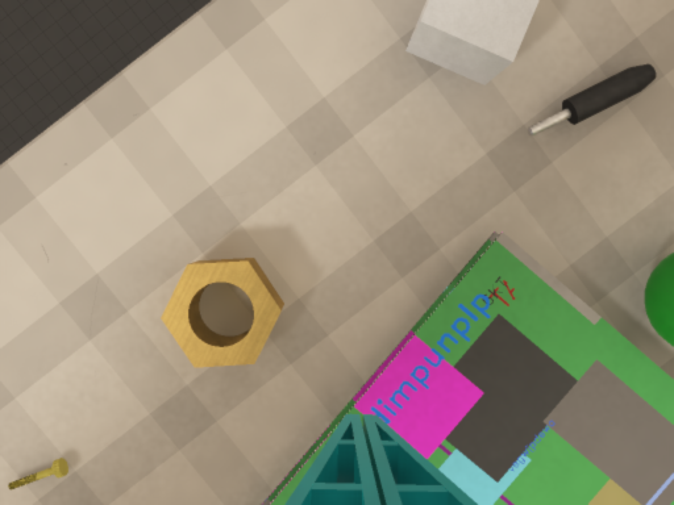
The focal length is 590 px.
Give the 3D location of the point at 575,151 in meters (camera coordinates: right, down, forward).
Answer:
(0.097, -0.041, 0.238)

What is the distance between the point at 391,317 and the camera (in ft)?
0.79

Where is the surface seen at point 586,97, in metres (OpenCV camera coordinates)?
(0.096, -0.060, 0.227)

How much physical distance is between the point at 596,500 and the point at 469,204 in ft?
0.42

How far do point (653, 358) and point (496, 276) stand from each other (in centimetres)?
7.9

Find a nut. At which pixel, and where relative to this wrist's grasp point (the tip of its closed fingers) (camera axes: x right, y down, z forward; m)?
(194, 326), offset (-0.059, -0.019, 0.075)

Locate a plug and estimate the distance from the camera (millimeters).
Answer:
[599, 97], 226 millimeters

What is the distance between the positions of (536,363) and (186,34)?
0.620ft

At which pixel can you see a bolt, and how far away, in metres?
(55, 470), 0.231 metres

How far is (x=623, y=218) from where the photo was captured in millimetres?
240

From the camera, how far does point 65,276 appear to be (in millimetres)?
234

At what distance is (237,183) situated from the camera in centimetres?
23.4

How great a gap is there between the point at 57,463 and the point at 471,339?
171 millimetres

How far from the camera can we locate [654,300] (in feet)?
0.72

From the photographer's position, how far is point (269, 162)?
23.4 cm

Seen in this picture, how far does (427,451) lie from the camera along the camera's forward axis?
23.2 centimetres

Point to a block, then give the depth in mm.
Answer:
[471, 34], 200 mm

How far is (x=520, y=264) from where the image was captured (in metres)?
0.23
